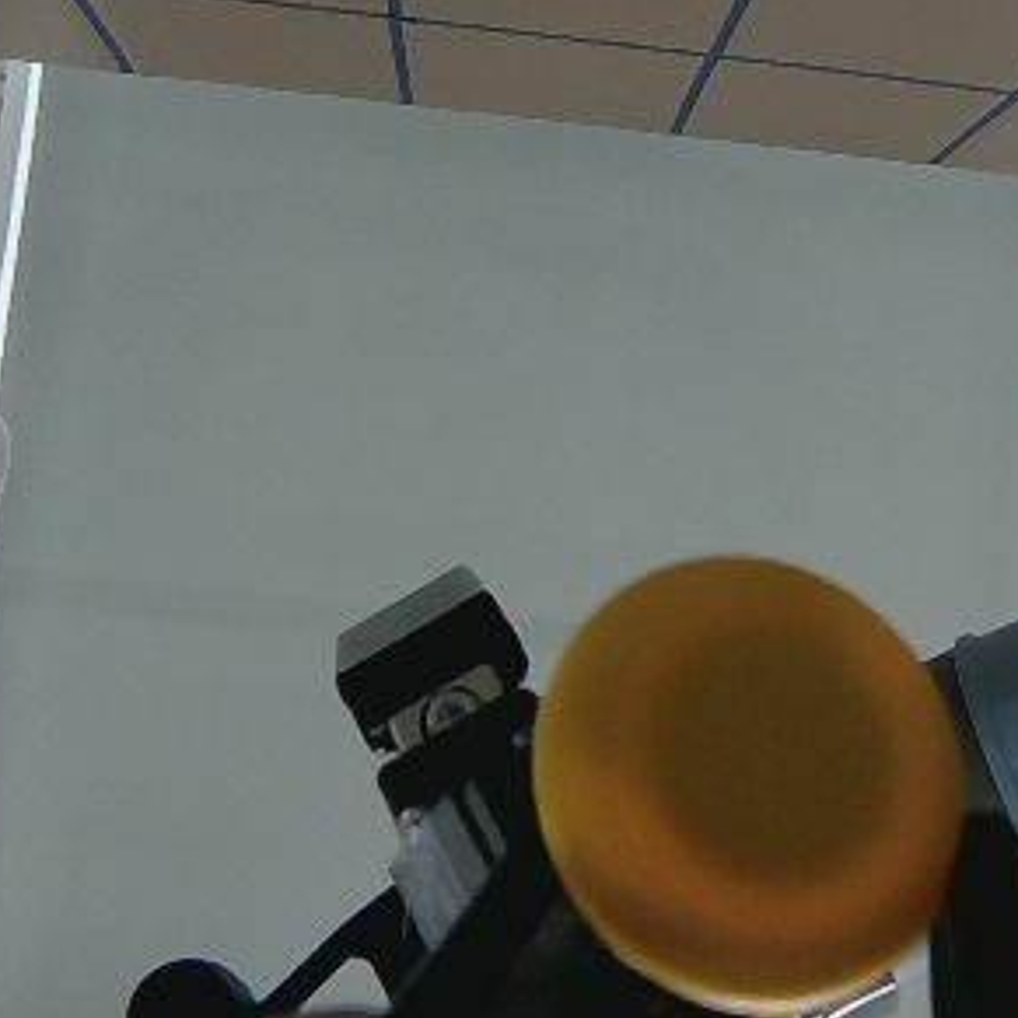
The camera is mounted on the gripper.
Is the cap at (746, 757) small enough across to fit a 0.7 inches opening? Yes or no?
no
